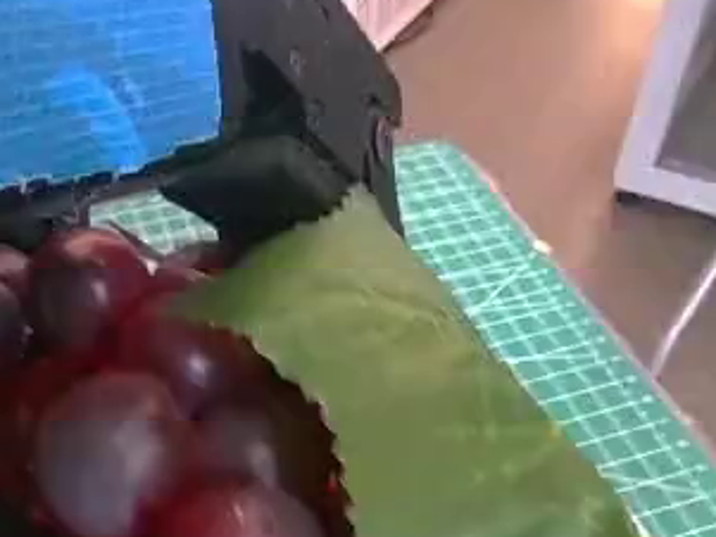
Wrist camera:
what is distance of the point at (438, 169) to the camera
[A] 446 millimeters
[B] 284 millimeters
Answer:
A
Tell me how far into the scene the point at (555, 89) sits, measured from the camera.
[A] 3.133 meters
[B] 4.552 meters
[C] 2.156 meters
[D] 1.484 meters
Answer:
C
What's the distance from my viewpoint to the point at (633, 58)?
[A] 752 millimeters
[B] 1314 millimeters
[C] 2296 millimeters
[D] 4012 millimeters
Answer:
C
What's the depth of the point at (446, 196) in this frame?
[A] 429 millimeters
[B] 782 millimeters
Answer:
A
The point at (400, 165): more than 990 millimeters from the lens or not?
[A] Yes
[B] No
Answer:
B
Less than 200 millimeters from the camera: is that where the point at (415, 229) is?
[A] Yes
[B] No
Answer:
B
